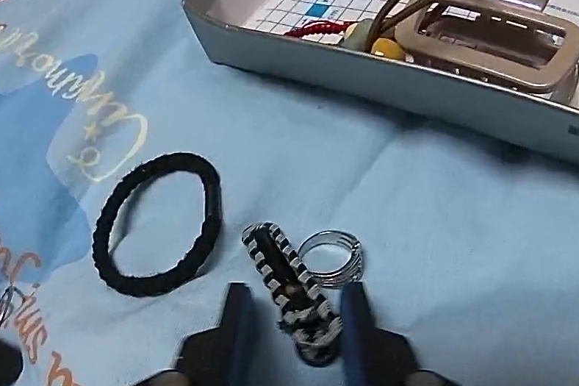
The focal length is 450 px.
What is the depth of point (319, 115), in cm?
16.9
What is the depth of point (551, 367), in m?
0.08
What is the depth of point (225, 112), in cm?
18.4
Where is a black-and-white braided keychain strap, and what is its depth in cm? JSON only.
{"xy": [308, 315], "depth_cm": 10.7}
